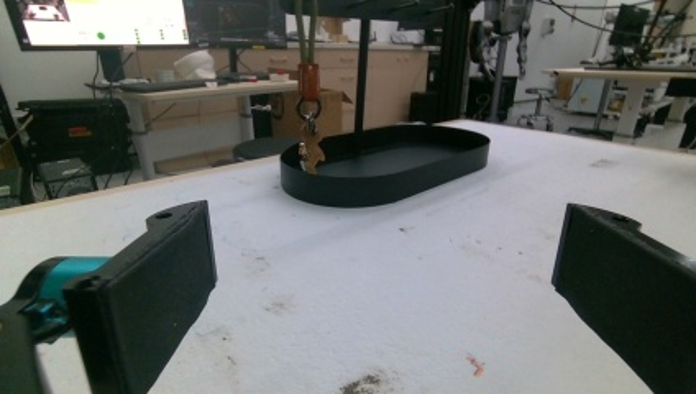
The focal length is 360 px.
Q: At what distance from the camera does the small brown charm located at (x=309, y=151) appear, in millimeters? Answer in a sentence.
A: The estimated depth of the small brown charm located at (x=309, y=151) from the camera is 365 mm.
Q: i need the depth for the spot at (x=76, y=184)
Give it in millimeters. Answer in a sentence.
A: The distance from the camera to the spot at (x=76, y=184) is 1373 mm.
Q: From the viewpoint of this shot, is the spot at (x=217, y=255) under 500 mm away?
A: Yes
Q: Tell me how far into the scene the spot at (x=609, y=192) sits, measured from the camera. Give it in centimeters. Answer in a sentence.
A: The z-distance from the camera to the spot at (x=609, y=192) is 37.2 cm.
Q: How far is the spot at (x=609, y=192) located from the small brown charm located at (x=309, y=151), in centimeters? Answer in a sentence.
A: The spot at (x=609, y=192) and the small brown charm located at (x=309, y=151) sit about 31.8 cm from each other.
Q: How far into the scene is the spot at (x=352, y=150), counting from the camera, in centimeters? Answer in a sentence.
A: The distance from the camera to the spot at (x=352, y=150) is 48.9 cm.
